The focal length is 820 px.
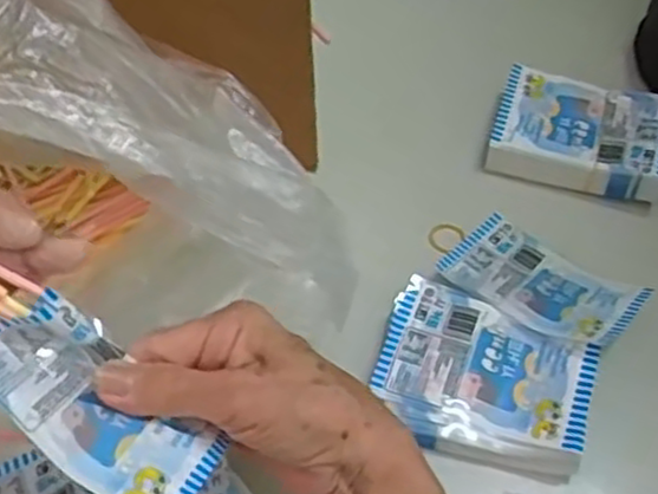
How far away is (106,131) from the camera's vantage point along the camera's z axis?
0.945ft

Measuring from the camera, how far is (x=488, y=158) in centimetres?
50.2

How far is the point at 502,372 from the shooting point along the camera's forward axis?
1.365 feet

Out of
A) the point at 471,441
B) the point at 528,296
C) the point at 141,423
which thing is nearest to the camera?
the point at 141,423

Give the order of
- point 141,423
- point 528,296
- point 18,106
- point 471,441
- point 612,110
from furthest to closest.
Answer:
point 612,110
point 528,296
point 471,441
point 141,423
point 18,106

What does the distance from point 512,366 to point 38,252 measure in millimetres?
237

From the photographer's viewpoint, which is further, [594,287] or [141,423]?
[594,287]

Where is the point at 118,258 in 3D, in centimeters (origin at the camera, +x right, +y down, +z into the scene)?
(-11.3, 0.6, 44.6)

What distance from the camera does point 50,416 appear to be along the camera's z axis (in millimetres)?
312

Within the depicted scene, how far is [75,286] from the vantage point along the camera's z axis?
451 millimetres

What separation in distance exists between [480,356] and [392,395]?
0.05 m

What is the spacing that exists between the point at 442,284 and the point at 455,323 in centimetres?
2.6

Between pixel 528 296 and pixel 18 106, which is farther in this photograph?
pixel 528 296

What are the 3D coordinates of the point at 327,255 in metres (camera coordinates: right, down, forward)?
(0.000, 0.004, 0.367)

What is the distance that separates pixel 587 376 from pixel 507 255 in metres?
0.09

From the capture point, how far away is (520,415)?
406 mm

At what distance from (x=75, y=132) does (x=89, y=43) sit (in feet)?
0.12

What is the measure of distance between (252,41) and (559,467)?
255mm

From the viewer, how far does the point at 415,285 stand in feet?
1.47

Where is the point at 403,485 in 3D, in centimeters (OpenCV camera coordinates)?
(3.0, 9.5, 32.5)

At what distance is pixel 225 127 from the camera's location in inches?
13.07

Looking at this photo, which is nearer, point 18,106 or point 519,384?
point 18,106

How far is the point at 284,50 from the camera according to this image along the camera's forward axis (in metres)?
0.39
